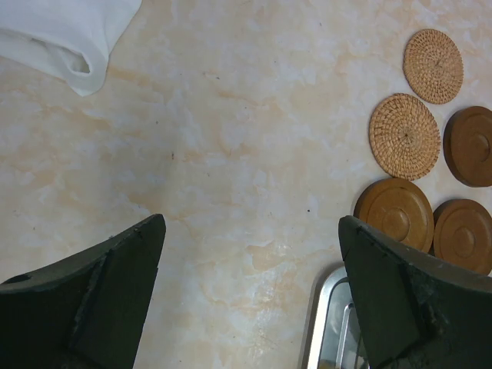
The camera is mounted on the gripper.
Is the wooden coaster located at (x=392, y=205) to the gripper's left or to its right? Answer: right
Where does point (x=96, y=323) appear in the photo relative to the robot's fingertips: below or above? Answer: below
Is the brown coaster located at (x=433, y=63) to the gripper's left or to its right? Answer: right
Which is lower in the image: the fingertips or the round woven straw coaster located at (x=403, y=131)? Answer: the fingertips
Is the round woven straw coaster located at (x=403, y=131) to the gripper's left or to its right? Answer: right
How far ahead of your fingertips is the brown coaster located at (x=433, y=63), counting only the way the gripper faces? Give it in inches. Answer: 11.5 in
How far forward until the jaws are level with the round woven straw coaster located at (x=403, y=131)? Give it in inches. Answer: 8.1 in
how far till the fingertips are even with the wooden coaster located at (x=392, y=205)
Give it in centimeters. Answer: 12.5 cm
